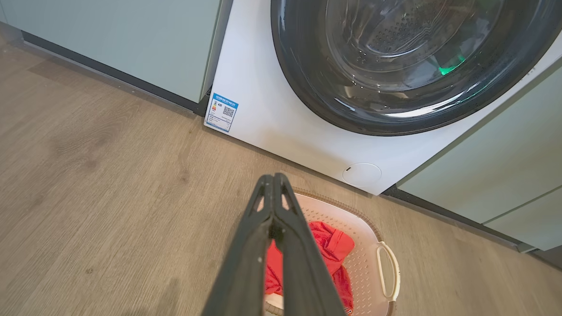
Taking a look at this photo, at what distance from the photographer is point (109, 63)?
575 millimetres

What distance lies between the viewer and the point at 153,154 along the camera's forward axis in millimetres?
582

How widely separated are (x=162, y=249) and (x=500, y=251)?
1.248 metres

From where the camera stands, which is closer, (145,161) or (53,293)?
(53,293)

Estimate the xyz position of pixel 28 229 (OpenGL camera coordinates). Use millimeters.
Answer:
(-448, -127, -392)

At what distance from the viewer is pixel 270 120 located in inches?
24.30

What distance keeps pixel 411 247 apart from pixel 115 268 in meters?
0.797

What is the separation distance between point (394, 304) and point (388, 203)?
0.470 m

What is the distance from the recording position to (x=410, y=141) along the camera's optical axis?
60.1 centimetres

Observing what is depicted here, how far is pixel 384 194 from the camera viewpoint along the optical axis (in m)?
0.858

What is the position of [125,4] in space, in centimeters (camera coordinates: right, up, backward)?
(-32.4, 32.0, -46.1)

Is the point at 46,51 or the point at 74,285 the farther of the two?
the point at 46,51

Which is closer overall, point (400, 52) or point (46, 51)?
point (400, 52)

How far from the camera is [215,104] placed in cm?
60.7

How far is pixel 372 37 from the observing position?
0.455 metres

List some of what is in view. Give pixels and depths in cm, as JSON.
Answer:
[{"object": "basket", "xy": [366, 233], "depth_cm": 52.3}]

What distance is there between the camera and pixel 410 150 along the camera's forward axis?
0.622 meters

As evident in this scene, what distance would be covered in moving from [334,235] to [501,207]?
68.1 centimetres
